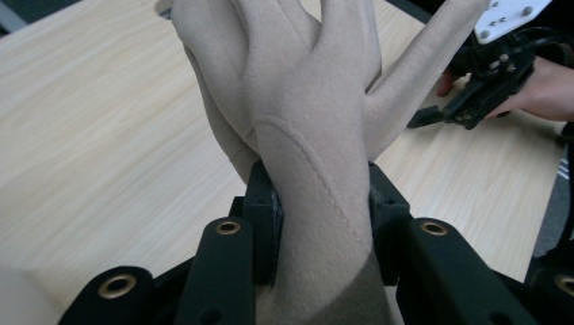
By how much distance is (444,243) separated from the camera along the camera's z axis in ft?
0.22

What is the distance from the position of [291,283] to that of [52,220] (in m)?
0.28

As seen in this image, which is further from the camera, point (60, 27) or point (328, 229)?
point (60, 27)

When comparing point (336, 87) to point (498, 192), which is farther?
point (498, 192)

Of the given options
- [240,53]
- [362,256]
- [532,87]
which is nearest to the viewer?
[362,256]

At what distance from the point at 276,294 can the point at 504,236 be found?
0.34m

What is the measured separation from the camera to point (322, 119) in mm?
84

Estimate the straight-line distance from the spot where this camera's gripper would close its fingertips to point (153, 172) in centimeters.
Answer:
22.5

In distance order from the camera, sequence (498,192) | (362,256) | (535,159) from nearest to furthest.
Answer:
(362,256) → (498,192) → (535,159)

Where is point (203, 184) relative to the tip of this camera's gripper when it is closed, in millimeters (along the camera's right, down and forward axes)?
(-92, 14, 177)

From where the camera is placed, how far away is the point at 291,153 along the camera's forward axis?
0.270 feet

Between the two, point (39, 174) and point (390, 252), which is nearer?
point (390, 252)

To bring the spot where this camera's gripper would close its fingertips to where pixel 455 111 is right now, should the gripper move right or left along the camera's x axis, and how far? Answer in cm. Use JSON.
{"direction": "right", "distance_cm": 16.8}

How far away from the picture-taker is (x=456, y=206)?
32.0 centimetres

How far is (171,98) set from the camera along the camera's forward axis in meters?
0.33

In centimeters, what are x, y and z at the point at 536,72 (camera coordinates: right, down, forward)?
(26.1, -9.5, 30.5)

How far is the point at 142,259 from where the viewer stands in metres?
0.26

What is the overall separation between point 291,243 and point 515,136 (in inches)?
16.50

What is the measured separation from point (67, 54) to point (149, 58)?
0.09 meters

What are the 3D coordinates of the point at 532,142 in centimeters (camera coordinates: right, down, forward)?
(31.4, -2.6, 37.3)

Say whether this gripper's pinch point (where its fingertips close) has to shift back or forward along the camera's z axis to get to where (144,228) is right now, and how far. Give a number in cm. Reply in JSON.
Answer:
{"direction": "forward", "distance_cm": 15.3}

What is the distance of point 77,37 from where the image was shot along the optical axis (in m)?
0.34

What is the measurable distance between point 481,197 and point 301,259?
1.091ft

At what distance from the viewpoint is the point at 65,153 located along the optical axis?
28.5 cm

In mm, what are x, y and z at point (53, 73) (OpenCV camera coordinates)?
(-257, -98, 320)

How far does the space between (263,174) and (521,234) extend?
0.35 metres

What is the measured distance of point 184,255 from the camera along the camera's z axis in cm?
26.1
